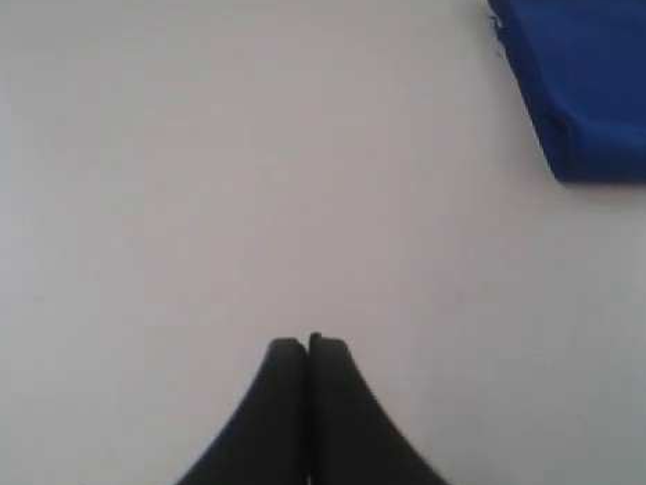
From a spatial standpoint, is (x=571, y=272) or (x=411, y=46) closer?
(x=571, y=272)

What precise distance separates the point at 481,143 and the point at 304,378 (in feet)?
0.850

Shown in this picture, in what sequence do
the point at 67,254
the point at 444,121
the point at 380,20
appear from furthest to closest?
the point at 380,20 > the point at 444,121 > the point at 67,254

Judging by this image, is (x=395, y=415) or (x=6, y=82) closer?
(x=395, y=415)

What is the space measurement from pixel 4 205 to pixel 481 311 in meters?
0.213

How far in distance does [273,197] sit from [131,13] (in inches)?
7.88

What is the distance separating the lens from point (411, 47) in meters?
0.398

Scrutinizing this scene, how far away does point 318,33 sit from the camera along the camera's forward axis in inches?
16.11

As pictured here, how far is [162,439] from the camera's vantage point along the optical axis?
0.754 ft

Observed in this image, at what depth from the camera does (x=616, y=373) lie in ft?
0.814

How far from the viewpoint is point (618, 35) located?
380 mm

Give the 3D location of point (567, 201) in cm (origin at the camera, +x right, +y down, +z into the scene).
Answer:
(10.8, -1.8, 30.8)

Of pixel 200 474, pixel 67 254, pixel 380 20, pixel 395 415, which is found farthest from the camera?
pixel 380 20

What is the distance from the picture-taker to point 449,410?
0.238 meters

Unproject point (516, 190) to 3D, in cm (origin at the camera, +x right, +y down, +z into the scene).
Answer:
(8.7, -2.4, 31.3)

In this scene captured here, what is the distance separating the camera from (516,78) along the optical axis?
375 mm

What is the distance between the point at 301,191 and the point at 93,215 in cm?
9.4

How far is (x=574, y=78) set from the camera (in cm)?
35.2

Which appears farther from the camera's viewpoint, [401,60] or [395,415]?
[401,60]

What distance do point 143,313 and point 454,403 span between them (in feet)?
0.394

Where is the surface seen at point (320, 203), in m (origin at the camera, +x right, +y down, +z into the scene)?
(-0.001, -0.018, 0.307)

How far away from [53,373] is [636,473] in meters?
0.198

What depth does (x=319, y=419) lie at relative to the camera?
0.297 ft
